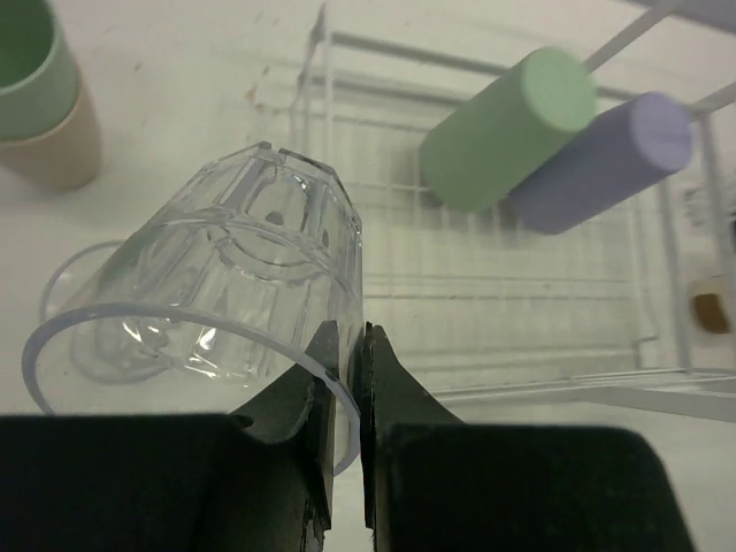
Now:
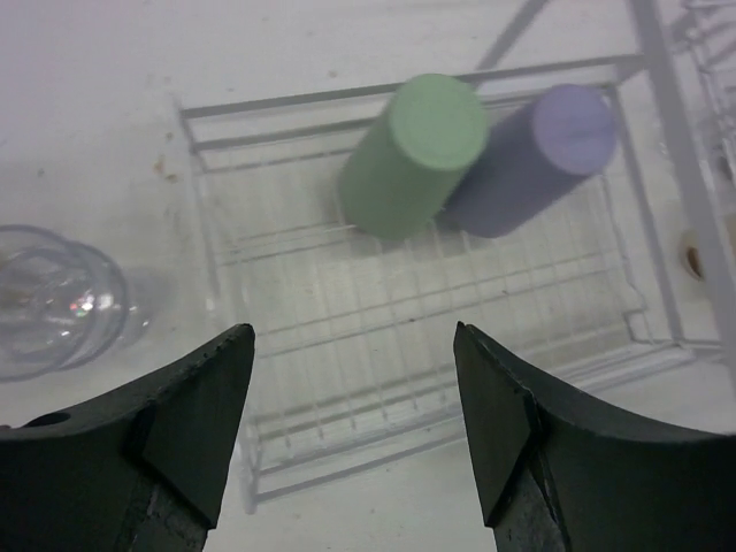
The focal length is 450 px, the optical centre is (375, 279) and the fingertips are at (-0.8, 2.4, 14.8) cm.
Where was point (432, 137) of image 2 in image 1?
[554, 99]
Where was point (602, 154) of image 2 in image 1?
[682, 157]
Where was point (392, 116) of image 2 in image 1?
[525, 71]
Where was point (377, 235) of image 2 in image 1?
[448, 204]
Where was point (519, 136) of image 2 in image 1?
[614, 126]
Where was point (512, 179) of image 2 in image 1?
[595, 167]
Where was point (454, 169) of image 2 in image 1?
[568, 132]
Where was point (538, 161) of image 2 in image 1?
[629, 150]
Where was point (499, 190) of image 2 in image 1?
[579, 177]
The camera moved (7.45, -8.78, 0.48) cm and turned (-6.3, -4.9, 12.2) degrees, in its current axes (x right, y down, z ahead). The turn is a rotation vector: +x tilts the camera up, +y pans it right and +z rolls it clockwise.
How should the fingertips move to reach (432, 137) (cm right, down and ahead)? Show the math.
In image 1: (554, 99)
Lens distortion: small
Without the rotation = (554, 99) rotated by (6.3, 4.9, -12.2) degrees = (560, -11)
Shift in y = -11 - 137 = -148 px
Pixels from centre = -11 - 279 = -290 px
Depth = (focal length × move down - pixels from centre × move ahead) / shift = (450 × (-8.78) - (-290) × 0.48) / (-148) = (-3951 - (-139.2)) / (-148) = -3811.8 / (-148) = 25.8 cm
Right of the camera = (x - centre x) × depth / focal length = (432 - 375) × 25.8 / 450 = 3.3 cm
Down from the camera = (y - centre y) × depth / focal length = (137 - 279) × 25.8 / 450 = -8.1 cm
From the fingertips = (right, down, depth) - fingertips = (3.3, -8.1, 25.8) - (-0.8, 2.4, 14.8) = (4.1, -10.5, 11.0) cm
If I closed now, would that point be between the fingertips? no
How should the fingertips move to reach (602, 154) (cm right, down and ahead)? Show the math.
In image 1: (682, 157)
Lens distortion: small
Without the rotation = (682, 157) rotated by (6.3, 4.9, -12.2) degrees = (715, 17)
Shift in y = 17 - 154 = -137 px
Pixels from centre = 17 - 279 = -262 px
Depth = (focal length × move down - pixels from centre × move ahead) / shift = (450 × (-8.78) - (-262) × 0.48) / (-137) = (-3951 - (-125.76)) / (-137) = -3825.24 / (-137) = 27.9 cm
Right of the camera = (x - centre x) × depth / focal length = (602 - 375) × 27.9 / 450 = 14.1 cm
Down from the camera = (y - centre y) × depth / focal length = (154 - 279) × 27.9 / 450 = -7.8 cm
From the fingertips = (right, down, depth) - fingertips = (14.1, -7.8, 27.9) - (-0.8, 2.4, 14.8) = (14.9, -10.2, 13.1) cm
If I closed now, would that point be between the fingertips? no
